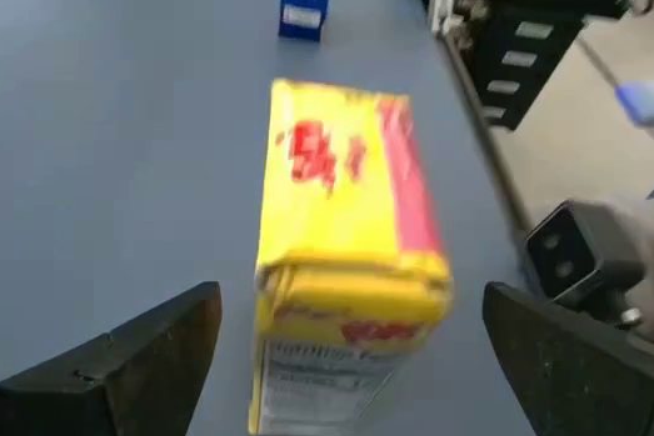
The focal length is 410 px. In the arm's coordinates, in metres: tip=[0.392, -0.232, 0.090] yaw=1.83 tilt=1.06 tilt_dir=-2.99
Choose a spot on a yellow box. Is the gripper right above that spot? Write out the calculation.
Yellow box: at (354, 280)
Going straight down, the gripper lands at: (354, 299)
Offset right in the picture ≈ -0.008 m
Offset up in the picture ≈ -0.013 m (measured parallel to the ground, though from here the point appears above the landing spot)
Picture right, in the arm's axes = (cos(yaw), sin(yaw)) = (cos(1.83), sin(1.83)) = (-0.256, 0.967)
Picture up, in the arm's axes = (-sin(yaw), cos(yaw)) = (-0.967, -0.256)
Move = offset right · picture right + offset up · picture up = -0.008 · (-0.256, 0.967) + (-0.013) · (-0.967, -0.256) = (0.015, -0.004) m
New position = tip + move = (0.392, -0.232) + (0.015, -0.004) = (0.407, -0.236) m
Distance to move = √(0.015² + (-0.004)²) = 0.016 m
Lined up (within 0.02 m)? 0.016 < 0.02, so yes
